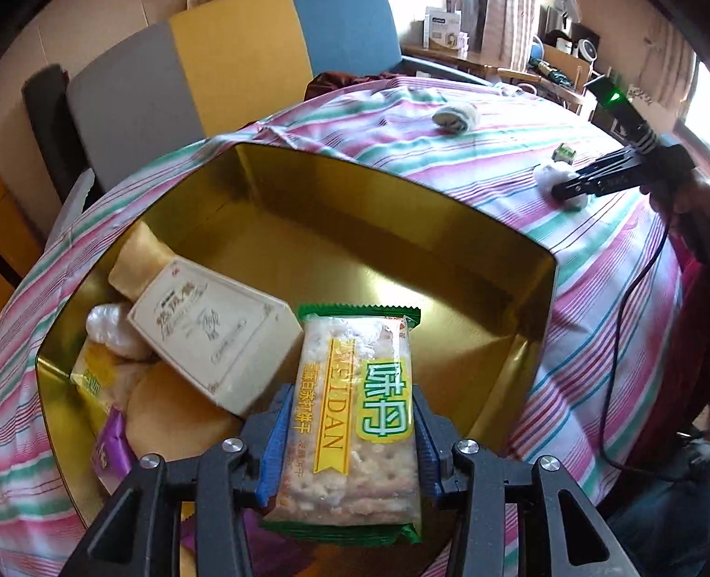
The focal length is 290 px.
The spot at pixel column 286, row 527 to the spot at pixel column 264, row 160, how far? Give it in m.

The distance of the spot at pixel column 286, row 527 from the spot at pixel column 264, row 160 is about 0.258 meters.

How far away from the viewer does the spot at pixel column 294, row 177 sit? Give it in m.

From where the picture was taken, the spot at pixel column 294, row 177 is about 0.226 meters away.

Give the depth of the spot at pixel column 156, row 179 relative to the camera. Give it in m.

The camera sees the spot at pixel column 156, row 179 at a depth of 0.311 meters.

